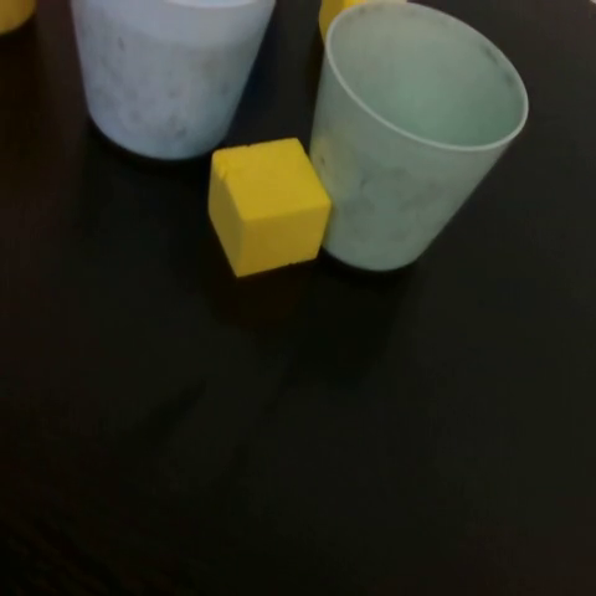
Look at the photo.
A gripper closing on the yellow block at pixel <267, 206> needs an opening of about five centimetres.
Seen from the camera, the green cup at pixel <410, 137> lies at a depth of twenty-six centimetres.
